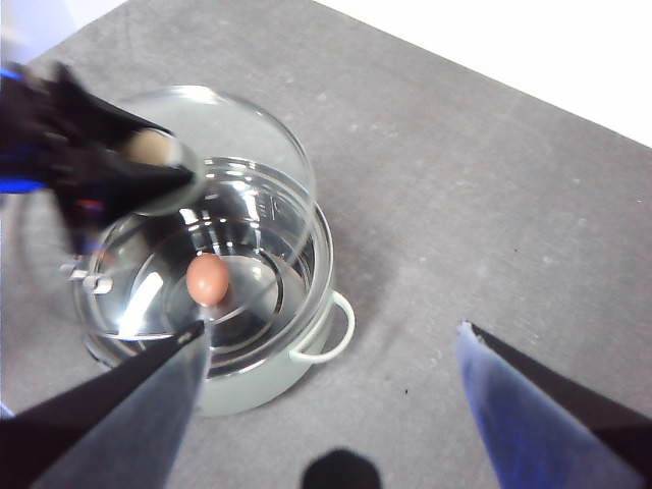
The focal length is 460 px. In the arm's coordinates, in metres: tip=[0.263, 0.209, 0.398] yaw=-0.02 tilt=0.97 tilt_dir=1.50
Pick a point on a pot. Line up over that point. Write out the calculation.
Pot: at (307, 347)
Going straight down, the gripper lands: below the image
Offset right in the image ≈ -0.003 m
Offset up in the image ≈ 0.099 m
Image right, in the arm's axes = (cos(yaw), sin(yaw)) = (cos(-0.02), sin(-0.02)) = (1.000, -0.020)
Image up, in the arm's axes = (-sin(yaw), cos(yaw)) = (0.020, 1.000)
Move = offset right · image right + offset up · image up = -0.003 · (1.000, -0.020) + 0.099 · (0.020, 1.000) = (-0.001, 0.099) m
Goal = tip + move = (0.263, 0.209) + (-0.001, 0.099) = (0.262, 0.308) m
Length of the move = √((-0.001)² + 0.099²) = 0.099 m
Lined up before the move (within 0.02 m)? 0.099 ≥ 0.02, so no
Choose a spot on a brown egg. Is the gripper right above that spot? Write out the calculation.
Brown egg: at (209, 280)
Going straight down, the gripper lands: below the image
Offset right in the image ≈ -0.102 m
Offset up in the image ≈ 0.172 m
Image right, in the arm's axes = (cos(yaw), sin(yaw)) = (cos(-0.02), sin(-0.02)) = (1.000, -0.020)
Image up, in the arm's axes = (-sin(yaw), cos(yaw)) = (0.020, 1.000)
Move = offset right · image right + offset up · image up = -0.102 · (1.000, -0.020) + 0.172 · (0.020, 1.000) = (-0.099, 0.174) m
Goal = tip + move = (0.263, 0.209) + (-0.099, 0.174) = (0.164, 0.383) m
Length of the move = √((-0.099)² + 0.174²) = 0.200 m
Lined up (within 0.02 m)? 0.200 ≥ 0.02, so no
